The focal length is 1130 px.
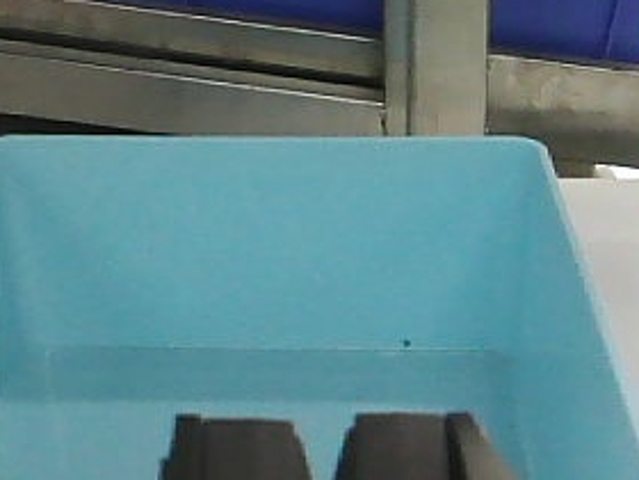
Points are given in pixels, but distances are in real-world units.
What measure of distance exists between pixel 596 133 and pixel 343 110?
0.537ft

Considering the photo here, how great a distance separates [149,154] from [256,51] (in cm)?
23.7

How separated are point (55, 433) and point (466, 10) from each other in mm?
333

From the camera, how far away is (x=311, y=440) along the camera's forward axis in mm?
453

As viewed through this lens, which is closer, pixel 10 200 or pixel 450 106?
pixel 10 200

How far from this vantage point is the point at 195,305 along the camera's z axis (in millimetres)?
503

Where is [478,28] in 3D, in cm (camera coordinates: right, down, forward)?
(9.1, -12.1, 64.1)

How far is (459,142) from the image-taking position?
0.466 metres

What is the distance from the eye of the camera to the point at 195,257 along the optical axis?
49.4 cm

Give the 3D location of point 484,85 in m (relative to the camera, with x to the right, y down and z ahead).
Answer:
(0.097, -0.090, 0.653)

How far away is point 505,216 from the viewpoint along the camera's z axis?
475 millimetres

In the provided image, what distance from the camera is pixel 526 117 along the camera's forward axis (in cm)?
70.5

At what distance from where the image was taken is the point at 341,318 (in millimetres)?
501

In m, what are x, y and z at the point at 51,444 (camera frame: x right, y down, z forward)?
(-0.106, 0.081, 0.456)

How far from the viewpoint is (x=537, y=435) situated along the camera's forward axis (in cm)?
41.7

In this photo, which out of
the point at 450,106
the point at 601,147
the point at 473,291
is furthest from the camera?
the point at 601,147

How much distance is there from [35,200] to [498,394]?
213 mm

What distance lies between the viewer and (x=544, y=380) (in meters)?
0.409

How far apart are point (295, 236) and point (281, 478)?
388mm

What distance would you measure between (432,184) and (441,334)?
71 millimetres

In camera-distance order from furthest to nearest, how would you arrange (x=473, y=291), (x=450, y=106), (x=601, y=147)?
1. (x=601, y=147)
2. (x=450, y=106)
3. (x=473, y=291)

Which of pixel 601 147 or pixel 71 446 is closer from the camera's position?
pixel 71 446

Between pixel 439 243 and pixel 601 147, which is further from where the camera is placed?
pixel 601 147
